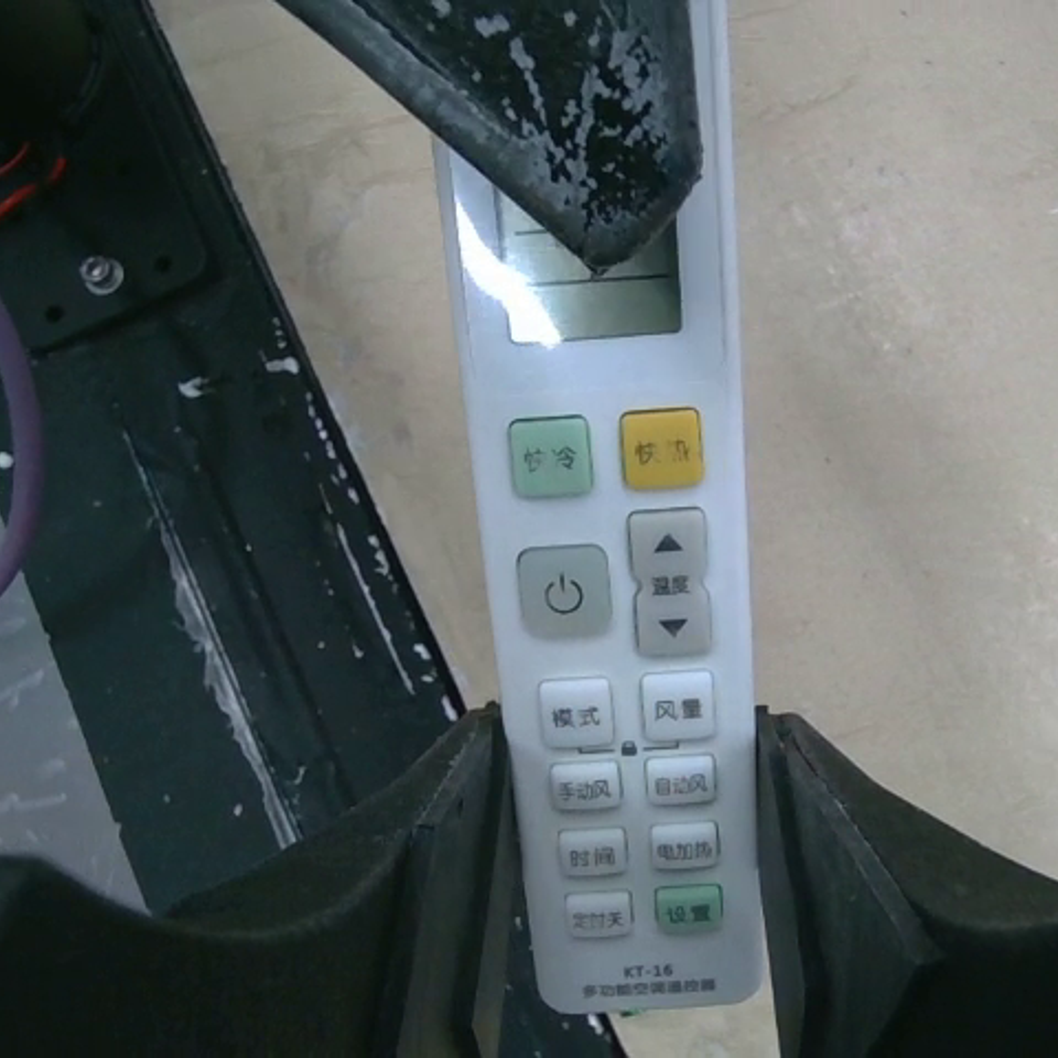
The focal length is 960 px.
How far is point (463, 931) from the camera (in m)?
0.092
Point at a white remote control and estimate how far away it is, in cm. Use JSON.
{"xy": [598, 358], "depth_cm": 11.7}
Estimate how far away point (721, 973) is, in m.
0.145
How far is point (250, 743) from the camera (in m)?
0.302
